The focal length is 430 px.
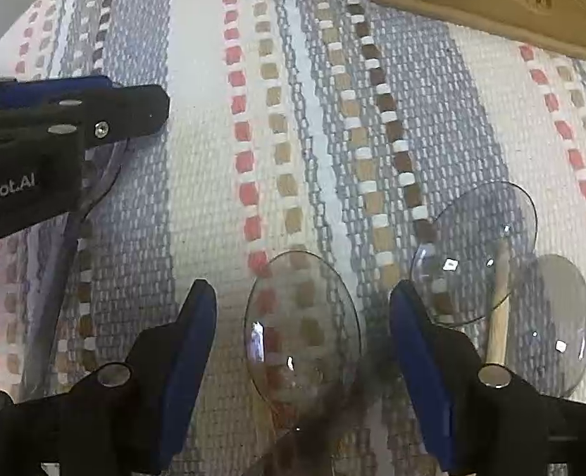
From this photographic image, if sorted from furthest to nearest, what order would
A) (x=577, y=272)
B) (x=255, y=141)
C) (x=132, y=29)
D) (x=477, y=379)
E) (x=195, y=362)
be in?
1. (x=132, y=29)
2. (x=255, y=141)
3. (x=577, y=272)
4. (x=195, y=362)
5. (x=477, y=379)

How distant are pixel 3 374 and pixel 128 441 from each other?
0.120m

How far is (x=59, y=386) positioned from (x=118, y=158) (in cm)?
9.4

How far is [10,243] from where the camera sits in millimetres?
163

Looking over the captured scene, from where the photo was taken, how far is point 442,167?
5.75 inches

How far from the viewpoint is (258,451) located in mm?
128

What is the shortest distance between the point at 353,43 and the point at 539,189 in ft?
0.312

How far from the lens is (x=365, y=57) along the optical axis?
0.533 ft

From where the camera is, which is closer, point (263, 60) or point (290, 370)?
point (290, 370)

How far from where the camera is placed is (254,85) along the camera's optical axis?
0.544 feet

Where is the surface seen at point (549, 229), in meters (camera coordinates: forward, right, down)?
(0.134, 0.090, -0.001)

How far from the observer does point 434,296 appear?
13.4cm

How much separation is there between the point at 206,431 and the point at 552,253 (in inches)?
5.15

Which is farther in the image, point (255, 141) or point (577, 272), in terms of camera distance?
point (255, 141)

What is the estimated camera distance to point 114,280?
0.151 m

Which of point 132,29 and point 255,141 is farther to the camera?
point 132,29

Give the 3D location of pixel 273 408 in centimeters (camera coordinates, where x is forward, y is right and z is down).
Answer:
(13.1, -0.6, 5.5)

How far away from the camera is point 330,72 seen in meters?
0.163

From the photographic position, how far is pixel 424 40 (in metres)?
0.162

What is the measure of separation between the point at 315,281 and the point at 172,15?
14.5 cm

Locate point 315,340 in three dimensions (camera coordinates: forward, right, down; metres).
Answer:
(0.136, 0.007, 0.033)

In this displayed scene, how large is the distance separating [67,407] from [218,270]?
0.264 feet

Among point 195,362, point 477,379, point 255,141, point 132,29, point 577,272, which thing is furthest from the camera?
point 132,29
